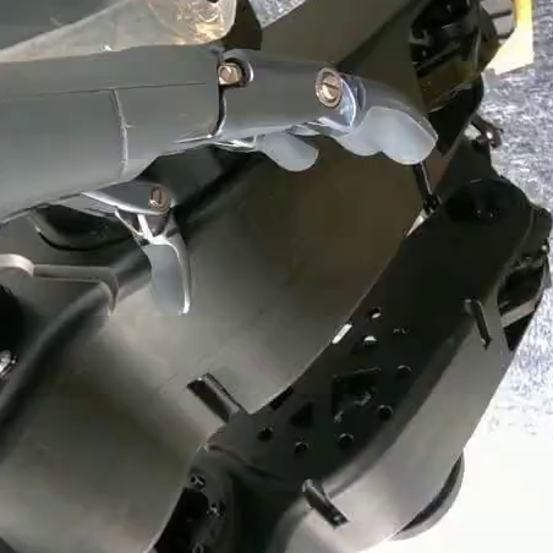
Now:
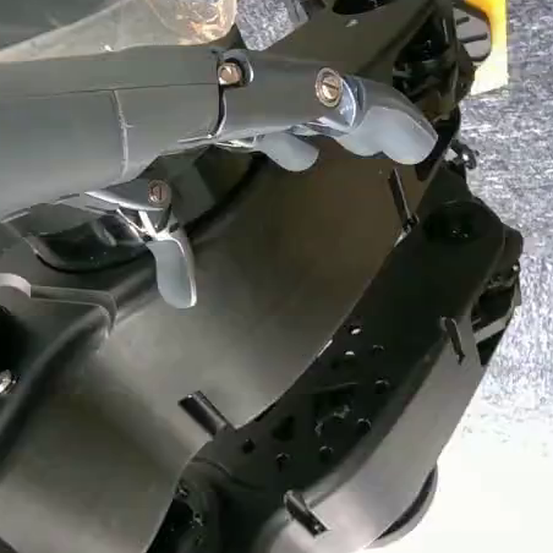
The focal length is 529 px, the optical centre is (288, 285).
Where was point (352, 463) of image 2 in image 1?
[374, 451]
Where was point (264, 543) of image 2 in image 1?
[284, 534]
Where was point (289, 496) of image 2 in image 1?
[308, 485]
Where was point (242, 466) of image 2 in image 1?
[260, 455]
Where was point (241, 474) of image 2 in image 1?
[259, 462]
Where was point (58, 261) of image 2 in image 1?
[59, 238]
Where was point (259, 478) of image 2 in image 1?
[278, 467]
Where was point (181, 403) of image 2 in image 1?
[190, 386]
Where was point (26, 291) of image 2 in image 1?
[28, 271]
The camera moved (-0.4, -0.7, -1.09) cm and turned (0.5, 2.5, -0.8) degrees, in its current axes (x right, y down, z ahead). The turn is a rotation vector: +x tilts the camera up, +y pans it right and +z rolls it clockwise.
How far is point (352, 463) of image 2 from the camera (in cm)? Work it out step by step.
Same point in image 1: (374, 451)
Lens distortion: small
Without the rotation = (374, 451) rotated by (-0.5, -2.5, 0.8) degrees = (348, 456)
Parallax in y = 456 - 463 = -7 px, too small to triangulate
Estimated depth ~ 29.2 cm
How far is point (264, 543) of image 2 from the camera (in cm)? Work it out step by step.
Same point in image 1: (284, 534)
Lens distortion: small
Without the rotation = (284, 534) rotated by (-0.5, -2.5, 0.8) degrees = (257, 540)
Parallax in x = 257 - 264 = -7 px, too small to triangulate
Estimated depth ~ 28.5 cm
